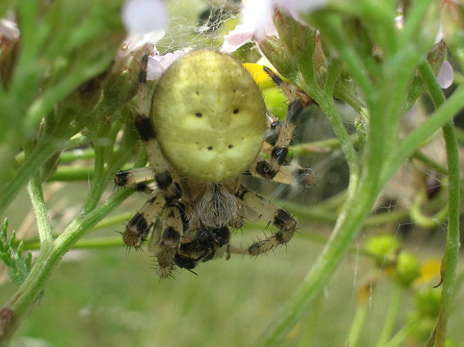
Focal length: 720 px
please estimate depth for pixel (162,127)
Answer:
About 2.6 inches.
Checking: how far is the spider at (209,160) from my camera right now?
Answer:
About 2.6 inches.
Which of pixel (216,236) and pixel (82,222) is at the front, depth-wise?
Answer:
Pixel (82,222).
